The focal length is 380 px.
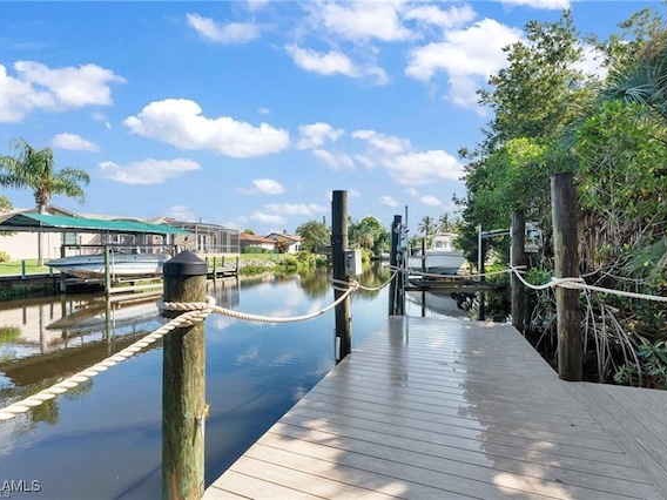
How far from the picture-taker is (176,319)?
1.49 m

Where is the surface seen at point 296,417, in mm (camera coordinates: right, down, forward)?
(-275, 1249, 2866)

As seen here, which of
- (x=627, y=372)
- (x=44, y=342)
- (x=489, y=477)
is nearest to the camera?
(x=489, y=477)

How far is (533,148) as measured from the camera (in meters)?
7.78

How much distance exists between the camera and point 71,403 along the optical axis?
4.59 meters

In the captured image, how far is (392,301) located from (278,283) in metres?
14.0

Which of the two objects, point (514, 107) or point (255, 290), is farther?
point (255, 290)

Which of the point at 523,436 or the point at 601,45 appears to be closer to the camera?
the point at 523,436

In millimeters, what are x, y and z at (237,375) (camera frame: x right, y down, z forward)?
(-1399, 1831, 5625)

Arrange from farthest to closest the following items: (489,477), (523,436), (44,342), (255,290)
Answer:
(255,290)
(44,342)
(523,436)
(489,477)

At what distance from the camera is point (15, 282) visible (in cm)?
1356

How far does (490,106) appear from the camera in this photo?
1646 cm

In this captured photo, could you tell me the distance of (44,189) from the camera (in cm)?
2321

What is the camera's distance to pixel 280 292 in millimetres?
16445

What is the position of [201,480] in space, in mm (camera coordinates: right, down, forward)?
(-567, 992, 1652)

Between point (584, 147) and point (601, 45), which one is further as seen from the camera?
point (601, 45)

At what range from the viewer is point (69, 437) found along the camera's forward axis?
12.3 ft

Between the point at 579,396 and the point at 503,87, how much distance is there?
14075mm

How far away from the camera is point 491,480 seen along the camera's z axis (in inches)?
80.6

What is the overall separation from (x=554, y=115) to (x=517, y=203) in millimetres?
7052

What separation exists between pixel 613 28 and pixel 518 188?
32.3ft

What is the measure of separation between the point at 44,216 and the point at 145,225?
15.4 ft

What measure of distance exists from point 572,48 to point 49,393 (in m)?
17.5
